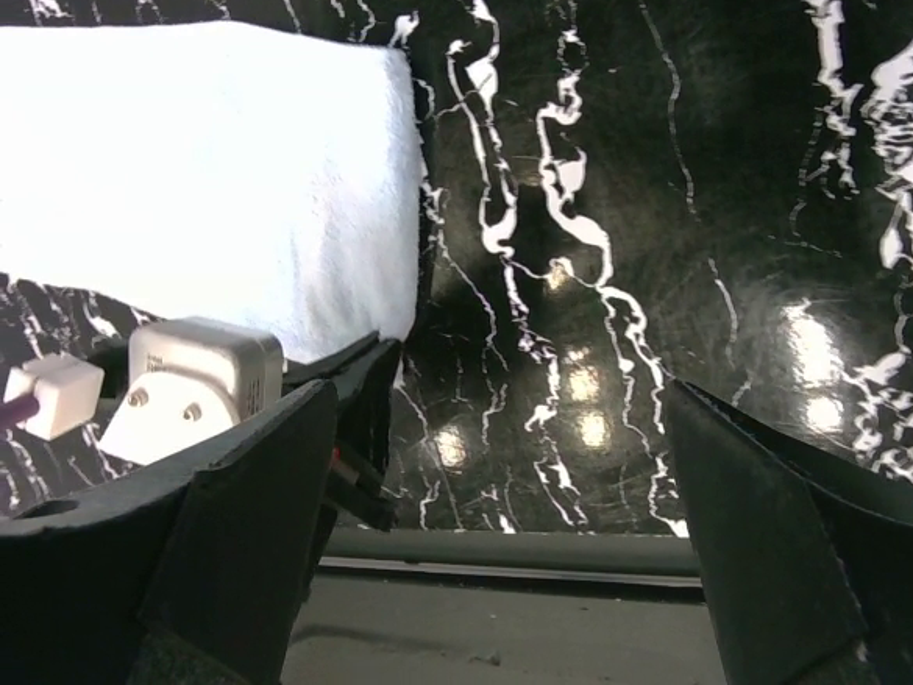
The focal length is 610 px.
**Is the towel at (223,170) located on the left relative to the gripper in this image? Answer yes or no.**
yes

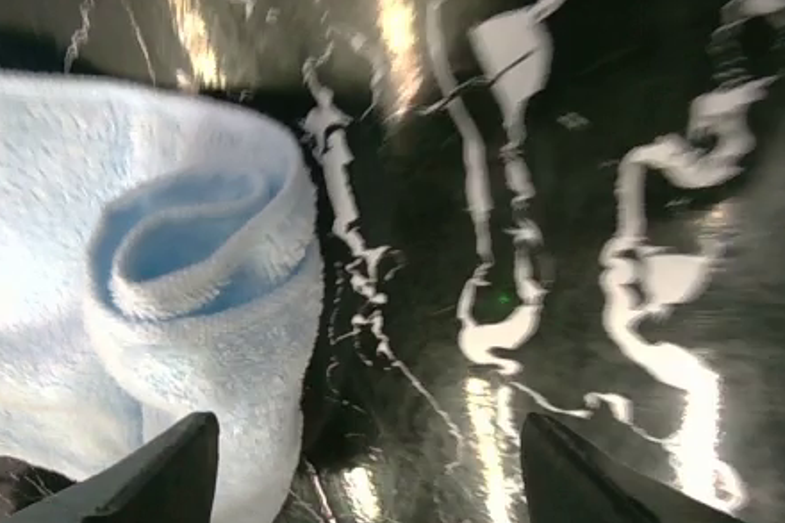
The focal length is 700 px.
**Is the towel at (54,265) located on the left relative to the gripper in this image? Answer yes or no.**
yes

